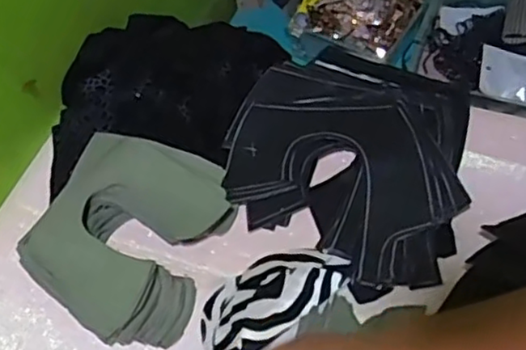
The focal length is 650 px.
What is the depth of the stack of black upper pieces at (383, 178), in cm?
60.9
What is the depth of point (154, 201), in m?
0.538
